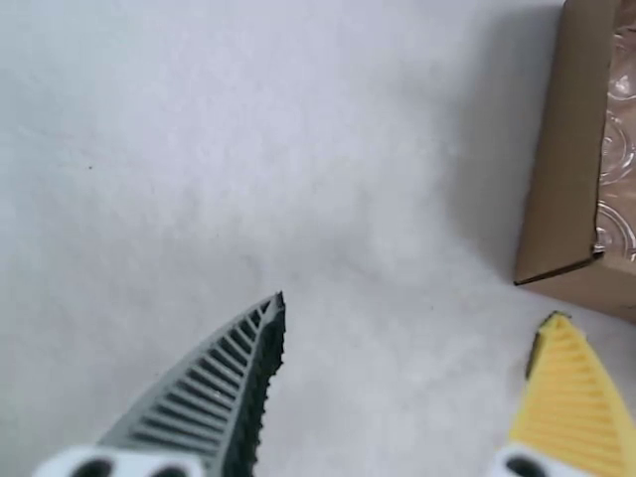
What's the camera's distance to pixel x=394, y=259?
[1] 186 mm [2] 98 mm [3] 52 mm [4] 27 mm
[1]
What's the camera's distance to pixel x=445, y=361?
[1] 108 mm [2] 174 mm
[2]
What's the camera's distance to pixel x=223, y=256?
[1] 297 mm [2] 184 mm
[2]
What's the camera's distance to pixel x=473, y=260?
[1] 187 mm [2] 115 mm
[1]
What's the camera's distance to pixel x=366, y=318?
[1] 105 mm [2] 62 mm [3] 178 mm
[3]
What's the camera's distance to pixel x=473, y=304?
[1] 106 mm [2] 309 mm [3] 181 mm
[3]
